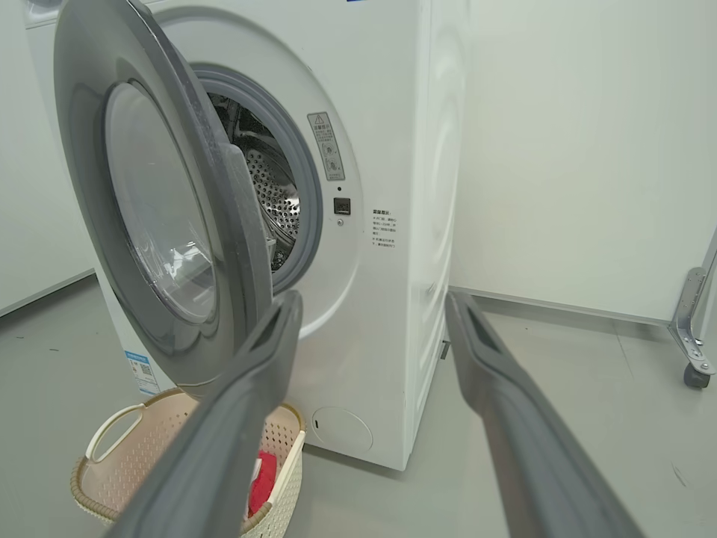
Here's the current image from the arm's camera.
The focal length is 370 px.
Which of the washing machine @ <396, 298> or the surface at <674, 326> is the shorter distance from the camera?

When the washing machine @ <396, 298> and the surface at <674, 326> are compared by distance to the camera, the closer is the washing machine @ <396, 298>.

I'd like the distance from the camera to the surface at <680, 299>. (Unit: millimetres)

The surface at <680, 299> lies at roughly 874 mm from the camera.

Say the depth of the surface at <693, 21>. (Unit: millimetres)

Along the camera's viewing axis, the surface at <693, 21> is 717 mm out.

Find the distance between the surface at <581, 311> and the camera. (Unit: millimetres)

The distance from the camera to the surface at <581, 311> is 995 mm.

